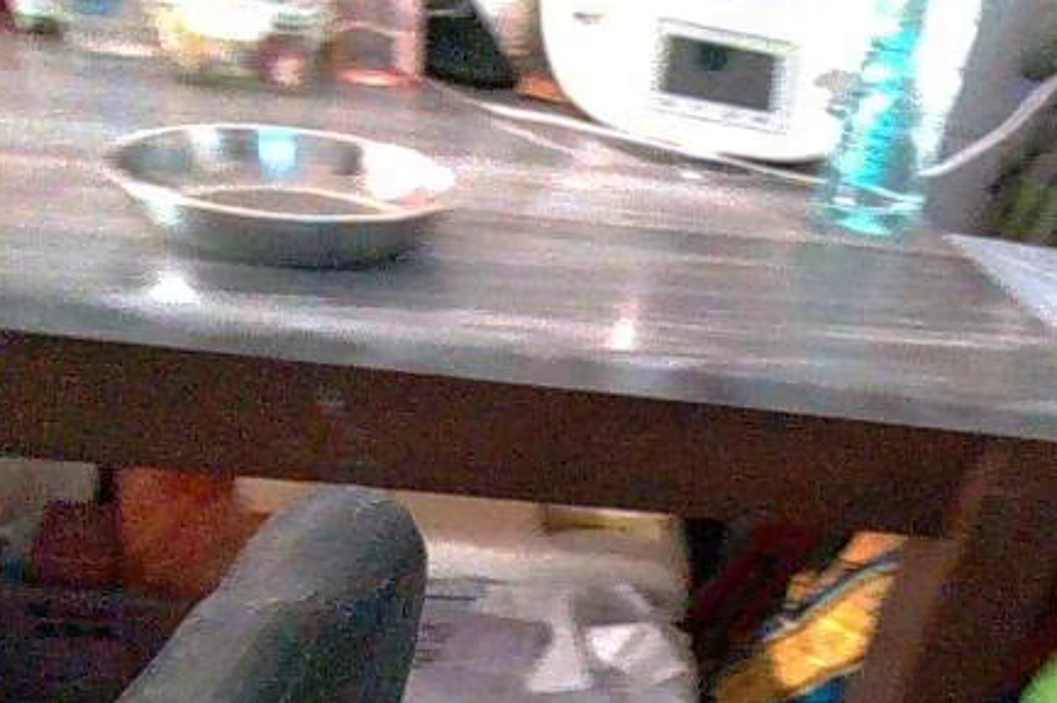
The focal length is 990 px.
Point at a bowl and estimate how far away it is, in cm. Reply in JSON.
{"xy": [242, 213], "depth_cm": 40.0}
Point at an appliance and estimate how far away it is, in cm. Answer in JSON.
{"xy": [704, 35], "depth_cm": 75.7}
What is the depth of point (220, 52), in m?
0.68
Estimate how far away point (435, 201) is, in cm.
48.3
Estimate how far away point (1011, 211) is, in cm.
101.0
